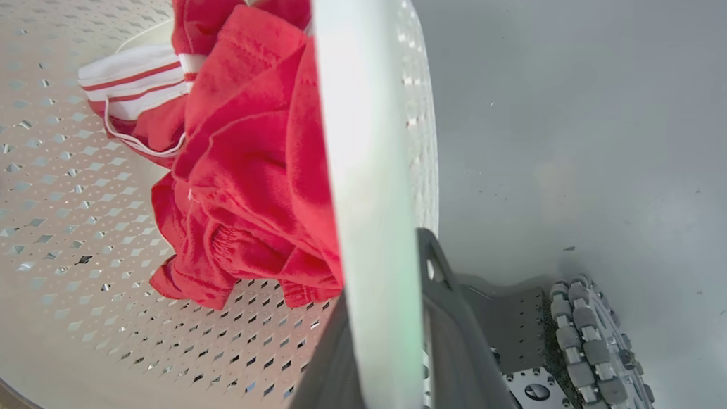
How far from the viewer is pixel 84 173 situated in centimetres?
27.1

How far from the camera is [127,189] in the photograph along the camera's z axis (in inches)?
11.14

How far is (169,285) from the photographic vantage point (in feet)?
0.854

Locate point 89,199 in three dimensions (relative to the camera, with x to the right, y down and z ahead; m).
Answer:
(-0.202, -0.003, 0.271)

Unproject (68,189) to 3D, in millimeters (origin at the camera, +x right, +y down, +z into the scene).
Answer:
(-212, -10, 263)

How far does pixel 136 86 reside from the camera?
259 millimetres

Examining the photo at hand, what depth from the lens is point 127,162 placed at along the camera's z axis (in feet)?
0.924

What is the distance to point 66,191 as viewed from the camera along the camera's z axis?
0.862 feet

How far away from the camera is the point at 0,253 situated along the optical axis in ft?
0.748

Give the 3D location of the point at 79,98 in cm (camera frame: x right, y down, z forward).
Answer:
(-20.4, -7.6, 26.4)

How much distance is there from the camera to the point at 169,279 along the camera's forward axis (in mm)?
261

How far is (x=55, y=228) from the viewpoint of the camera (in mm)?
253
